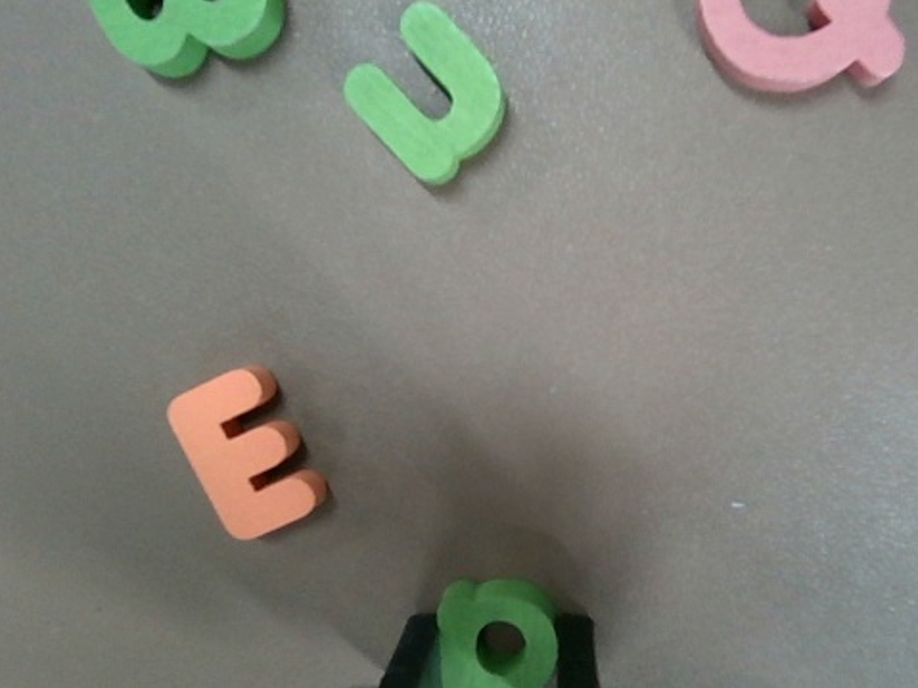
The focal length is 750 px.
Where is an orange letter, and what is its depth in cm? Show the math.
Location: (229, 457)
Edge pixels: (211, 379), (284, 525)
Size in pixels = √((284 - 211)² + (525 - 379)²) = 163 px
Actual size ≈ 3.2 cm
Distance = focal length · actual size / size in pixels = 750 · 3.2 / 163 = 14.7 cm
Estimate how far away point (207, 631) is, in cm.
16.1
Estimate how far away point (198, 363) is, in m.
0.149
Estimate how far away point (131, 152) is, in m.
0.141
